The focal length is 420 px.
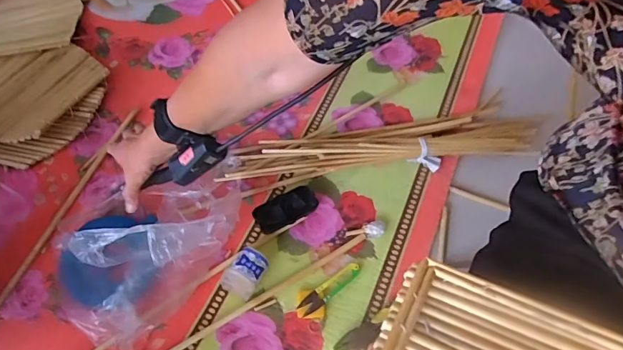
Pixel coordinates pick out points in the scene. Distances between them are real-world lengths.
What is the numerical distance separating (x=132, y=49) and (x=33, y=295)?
0.564 metres

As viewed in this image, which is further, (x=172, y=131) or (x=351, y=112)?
(x=351, y=112)

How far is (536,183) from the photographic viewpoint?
40.9cm

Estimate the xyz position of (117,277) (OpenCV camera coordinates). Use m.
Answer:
(-0.285, 0.151, 0.580)

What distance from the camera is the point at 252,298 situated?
0.622m

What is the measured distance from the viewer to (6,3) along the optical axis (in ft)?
3.127

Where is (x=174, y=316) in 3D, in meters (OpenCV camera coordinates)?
(-0.207, 0.212, 0.603)

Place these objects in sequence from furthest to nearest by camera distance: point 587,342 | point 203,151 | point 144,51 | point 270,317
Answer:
point 144,51, point 270,317, point 203,151, point 587,342

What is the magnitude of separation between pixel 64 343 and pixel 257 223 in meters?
0.339

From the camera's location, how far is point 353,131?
81.4 centimetres

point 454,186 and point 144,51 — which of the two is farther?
point 144,51

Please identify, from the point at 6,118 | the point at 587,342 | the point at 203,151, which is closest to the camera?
the point at 587,342

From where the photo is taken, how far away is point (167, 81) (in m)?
0.867

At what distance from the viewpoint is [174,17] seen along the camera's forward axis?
98.0cm

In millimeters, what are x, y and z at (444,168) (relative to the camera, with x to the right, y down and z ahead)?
(230, -10, 790)

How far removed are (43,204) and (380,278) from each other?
0.586 metres

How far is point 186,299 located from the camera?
0.616 metres

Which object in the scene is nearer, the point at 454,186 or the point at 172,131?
the point at 172,131

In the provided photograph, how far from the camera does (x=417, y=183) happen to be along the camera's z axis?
77.2cm

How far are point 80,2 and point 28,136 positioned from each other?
439 mm

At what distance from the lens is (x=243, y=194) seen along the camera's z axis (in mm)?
726

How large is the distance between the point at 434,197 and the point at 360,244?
165 millimetres

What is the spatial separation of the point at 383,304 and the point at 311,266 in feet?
0.387
